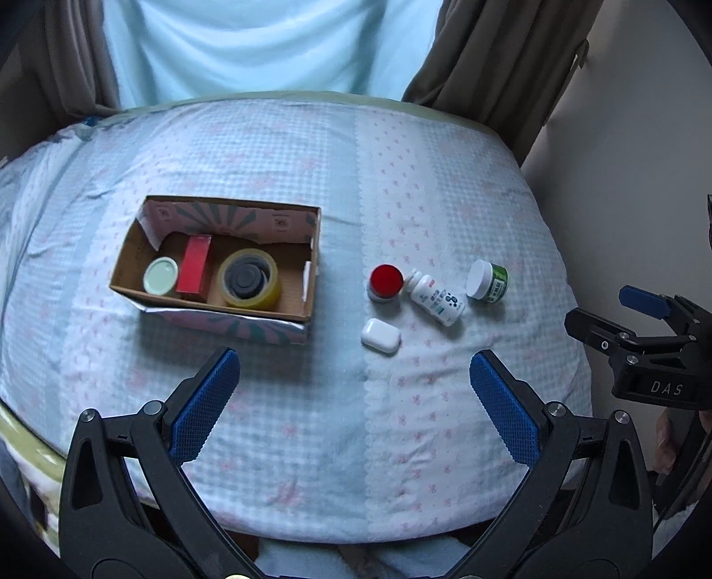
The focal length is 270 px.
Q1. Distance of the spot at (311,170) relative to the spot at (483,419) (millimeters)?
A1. approximately 563 mm

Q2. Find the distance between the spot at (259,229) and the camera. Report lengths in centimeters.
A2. approximately 41.2 cm

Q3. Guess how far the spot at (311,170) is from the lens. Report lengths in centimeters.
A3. approximately 53.8 cm

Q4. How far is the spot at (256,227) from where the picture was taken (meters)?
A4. approximately 0.408 m

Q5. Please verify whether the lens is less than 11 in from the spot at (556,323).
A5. no

